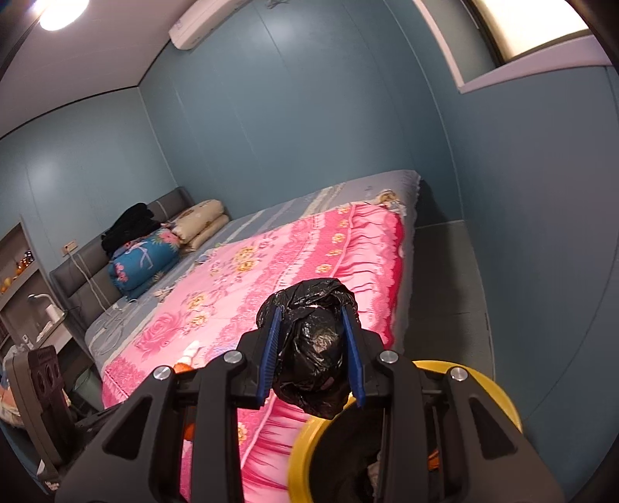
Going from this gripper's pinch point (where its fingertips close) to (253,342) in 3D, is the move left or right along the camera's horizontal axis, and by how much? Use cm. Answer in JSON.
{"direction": "left", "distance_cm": 2.5}

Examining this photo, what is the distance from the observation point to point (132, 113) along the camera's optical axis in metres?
1.88

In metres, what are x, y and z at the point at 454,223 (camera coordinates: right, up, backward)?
(1.034, 0.197, -1.484)

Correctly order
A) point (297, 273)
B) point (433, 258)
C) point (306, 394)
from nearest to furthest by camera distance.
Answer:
point (306, 394) → point (297, 273) → point (433, 258)

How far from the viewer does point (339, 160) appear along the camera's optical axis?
1636 mm

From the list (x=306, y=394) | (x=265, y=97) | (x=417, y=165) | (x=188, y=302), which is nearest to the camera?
(x=306, y=394)

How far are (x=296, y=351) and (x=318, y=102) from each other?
1.73 metres

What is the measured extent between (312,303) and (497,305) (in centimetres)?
84.9

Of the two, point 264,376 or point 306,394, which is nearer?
point 264,376

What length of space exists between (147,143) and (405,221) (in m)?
2.88

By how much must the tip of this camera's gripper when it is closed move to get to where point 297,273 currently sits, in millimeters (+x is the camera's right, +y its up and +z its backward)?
(-45, -36, -632)

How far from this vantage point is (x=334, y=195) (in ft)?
4.84

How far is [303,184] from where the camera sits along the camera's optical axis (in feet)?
6.12

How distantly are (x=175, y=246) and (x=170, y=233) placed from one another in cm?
11.8

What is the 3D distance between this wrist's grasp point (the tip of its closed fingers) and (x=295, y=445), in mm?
231

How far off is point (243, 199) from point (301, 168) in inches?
28.41

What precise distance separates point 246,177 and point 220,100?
0.78 metres

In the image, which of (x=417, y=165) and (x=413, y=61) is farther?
(x=417, y=165)

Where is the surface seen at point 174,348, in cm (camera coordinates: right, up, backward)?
(-47.1, -33.7, -67.3)

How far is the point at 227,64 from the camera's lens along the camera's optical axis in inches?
57.65

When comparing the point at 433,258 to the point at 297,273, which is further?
the point at 433,258

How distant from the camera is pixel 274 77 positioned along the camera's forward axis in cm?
143.4

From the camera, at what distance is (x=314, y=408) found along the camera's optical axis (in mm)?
101

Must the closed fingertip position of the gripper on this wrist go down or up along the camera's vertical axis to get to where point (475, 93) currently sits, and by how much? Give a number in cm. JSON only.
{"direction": "up", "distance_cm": 43.1}

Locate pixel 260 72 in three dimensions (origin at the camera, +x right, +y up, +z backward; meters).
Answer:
(-0.390, 1.386, -1.438)

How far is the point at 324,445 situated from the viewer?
23.9 cm

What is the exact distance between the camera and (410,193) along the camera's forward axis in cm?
117.8
